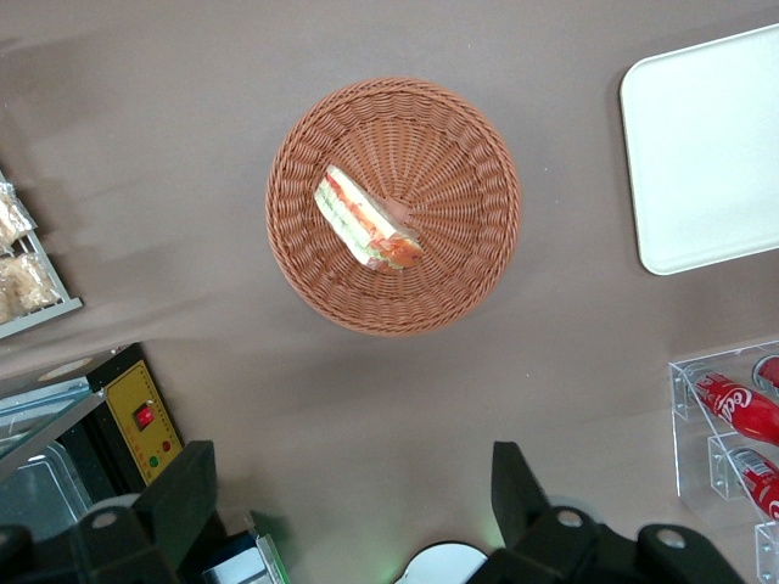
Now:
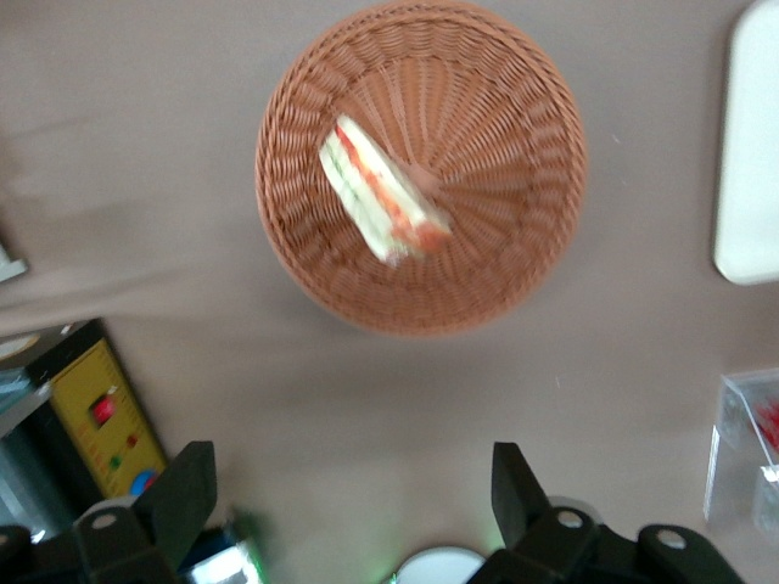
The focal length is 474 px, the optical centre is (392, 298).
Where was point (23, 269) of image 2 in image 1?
[80, 304]
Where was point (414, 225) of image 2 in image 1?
[388, 238]
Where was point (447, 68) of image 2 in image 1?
[407, 125]
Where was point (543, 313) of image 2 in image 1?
[506, 314]
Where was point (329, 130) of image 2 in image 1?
[320, 178]
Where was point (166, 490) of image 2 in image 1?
on the gripper
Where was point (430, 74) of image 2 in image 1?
[394, 130]
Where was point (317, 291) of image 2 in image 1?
[317, 302]
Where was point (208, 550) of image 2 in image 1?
[230, 552]
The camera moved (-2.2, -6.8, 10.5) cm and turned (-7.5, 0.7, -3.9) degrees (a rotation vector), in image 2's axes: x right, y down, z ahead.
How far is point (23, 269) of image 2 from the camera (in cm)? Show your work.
Match in image 1: (80, 304)
Lens distortion: small
With the camera's turn undone = (80, 304) rotated by (7.5, -0.7, 3.9) degrees = (71, 220)
Parallax in y = 220 − 269 = -49 px
Pixels from centre = 220 − 298 = -78 px
Depth = (focal length × move down − pixels from centre × move ahead) ÷ parallax = (474 × (-6.8) − (-78) × 10.5) ÷ (-49) = (-3223.2 − (-819)) ÷ (-49) = -2404.2 ÷ (-49) = 49.1 cm
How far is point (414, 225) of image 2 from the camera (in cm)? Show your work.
Match in image 1: (388, 238)
Lens distortion: small
With the camera's turn undone = (388, 238) rotated by (7.5, -0.7, 3.9) degrees = (388, 173)
Parallax in y = 173 − 225 = -52 px
Pixels from centre = 173 − 298 = -125 px
Depth = (focal length × move down − pixels from centre × move ahead) ÷ parallax = (474 × (-6.8) − (-125) × 10.5) ÷ (-52) = (-3223.2 − (-1312.5)) ÷ (-52) = -1910.7 ÷ (-52) = 36.7 cm
